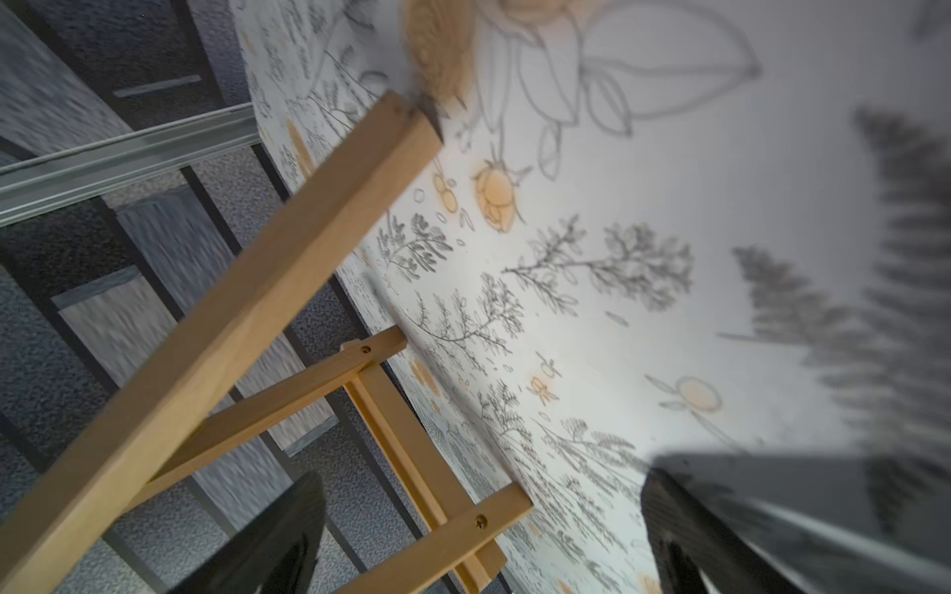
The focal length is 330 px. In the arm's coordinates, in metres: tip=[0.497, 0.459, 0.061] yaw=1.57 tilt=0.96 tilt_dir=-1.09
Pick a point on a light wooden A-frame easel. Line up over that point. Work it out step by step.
Light wooden A-frame easel: at (153, 436)
Spot straight below the gripper: (581, 397)
Offset right in the picture ≈ -0.074 m
Offset up in the picture ≈ 0.001 m
Picture right, in the arm's axes = (cos(yaw), sin(yaw)) = (cos(1.57), sin(1.57)) = (0.001, 1.000)
Picture up, in the arm's axes = (-sin(yaw), cos(yaw)) = (-1.000, 0.001)
Move = offset right · picture right + offset up · picture up = -0.074 · (0.001, 1.000) + 0.001 · (-1.000, 0.001) = (-0.001, -0.074) m
Target = tip + move = (0.497, 0.459) + (-0.001, -0.074) = (0.496, 0.385) m
Distance to move = √((-0.001)² + (-0.074)²) = 0.074 m
Already lined up (within 0.02 m)? 0.074 ≥ 0.02, so no
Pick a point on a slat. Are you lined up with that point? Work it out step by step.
Slat: at (282, 269)
Spot straight below the gripper: (581, 397)
Offset right in the picture ≈ -0.069 m
Offset up in the picture ≈ 0.040 m
Picture right, in the arm's axes = (cos(yaw), sin(yaw)) = (cos(1.57), sin(1.57)) = (0.001, 1.000)
Picture up, in the arm's axes = (-sin(yaw), cos(yaw)) = (-1.000, 0.001)
Move = offset right · picture right + offset up · picture up = -0.069 · (0.001, 1.000) + 0.040 · (-1.000, 0.001) = (-0.040, -0.069) m
Target = tip + move = (0.497, 0.459) + (-0.040, -0.069) = (0.457, 0.390) m
Distance to move = √((-0.040)² + (-0.069)²) = 0.080 m
Lined up (within 0.02 m)? 0.080 ≥ 0.02, so no
